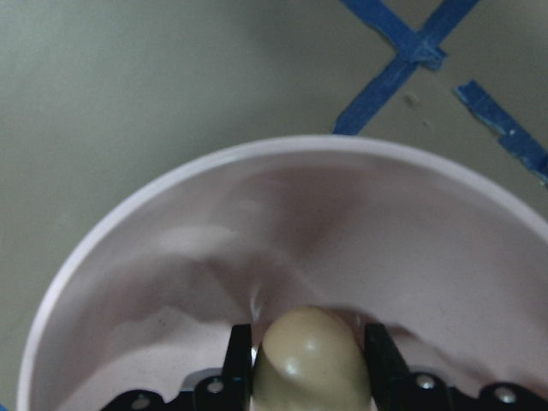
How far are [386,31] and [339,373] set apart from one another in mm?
124

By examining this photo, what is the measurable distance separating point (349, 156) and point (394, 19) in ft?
0.201

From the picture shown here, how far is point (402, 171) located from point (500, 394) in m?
0.070

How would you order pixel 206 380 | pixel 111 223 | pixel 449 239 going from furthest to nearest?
pixel 111 223
pixel 449 239
pixel 206 380

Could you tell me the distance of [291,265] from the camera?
0.156 meters

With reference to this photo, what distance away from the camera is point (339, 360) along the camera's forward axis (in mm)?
128

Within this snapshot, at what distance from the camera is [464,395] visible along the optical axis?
0.373 feet

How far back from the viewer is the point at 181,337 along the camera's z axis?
151 mm

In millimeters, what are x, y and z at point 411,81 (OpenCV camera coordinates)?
(51, -47, 152)

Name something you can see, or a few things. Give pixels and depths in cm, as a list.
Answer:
- pink bowl (171, 258): 14.7 cm
- light-brown egg (312, 373): 12.4 cm

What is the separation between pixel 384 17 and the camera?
0.150 m

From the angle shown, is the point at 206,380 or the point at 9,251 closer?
the point at 206,380

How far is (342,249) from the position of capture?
0.152 m

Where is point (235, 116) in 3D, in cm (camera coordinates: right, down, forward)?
(-1.7, -3.5, 15.8)

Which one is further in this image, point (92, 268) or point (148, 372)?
point (148, 372)

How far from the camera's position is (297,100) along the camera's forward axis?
15.6cm

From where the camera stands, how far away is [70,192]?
165 millimetres

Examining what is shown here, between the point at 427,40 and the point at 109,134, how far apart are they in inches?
5.14
